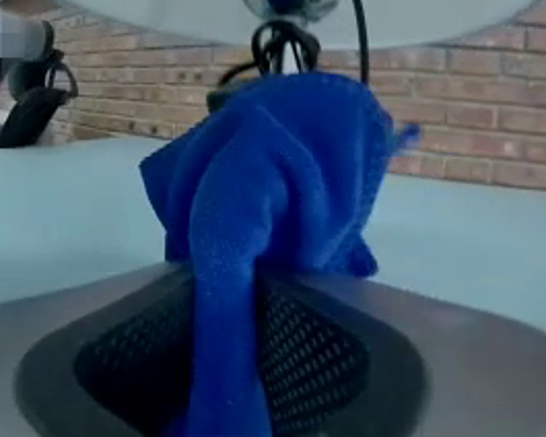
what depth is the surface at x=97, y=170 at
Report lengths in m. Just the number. 0.551
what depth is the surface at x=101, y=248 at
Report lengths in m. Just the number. 0.302
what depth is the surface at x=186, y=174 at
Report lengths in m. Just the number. 0.108
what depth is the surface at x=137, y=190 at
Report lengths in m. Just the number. 0.478
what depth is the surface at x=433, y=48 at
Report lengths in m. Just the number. 0.592
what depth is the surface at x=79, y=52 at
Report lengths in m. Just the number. 0.992
